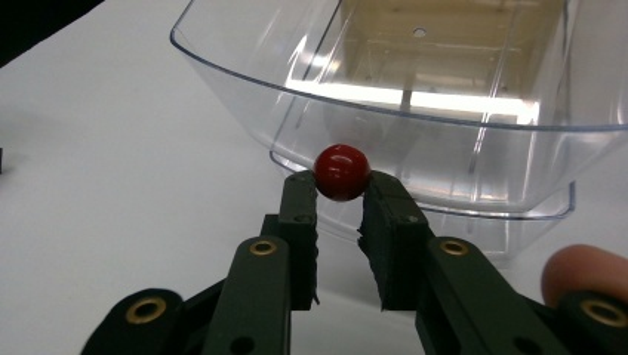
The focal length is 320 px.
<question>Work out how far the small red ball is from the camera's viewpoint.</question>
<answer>10.7 cm.</answer>
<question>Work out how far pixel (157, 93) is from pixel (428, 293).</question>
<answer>32.4 cm.</answer>
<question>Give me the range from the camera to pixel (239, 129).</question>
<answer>26.4 cm.</answer>
